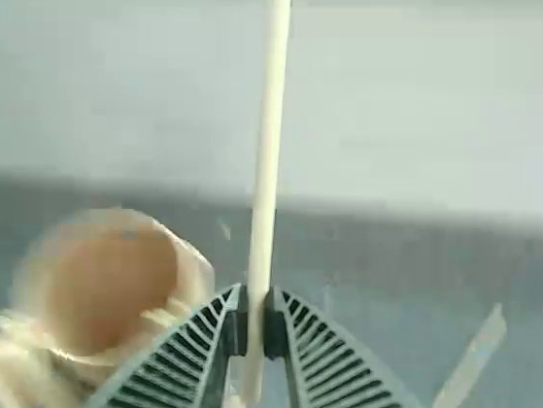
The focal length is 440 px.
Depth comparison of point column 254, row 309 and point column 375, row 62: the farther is point column 375, row 62.
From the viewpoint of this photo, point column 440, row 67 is forty centimetres away.
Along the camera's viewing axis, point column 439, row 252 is forty-three centimetres out.
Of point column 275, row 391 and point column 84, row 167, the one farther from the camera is point column 84, row 167.
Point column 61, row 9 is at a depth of forty-three centimetres.
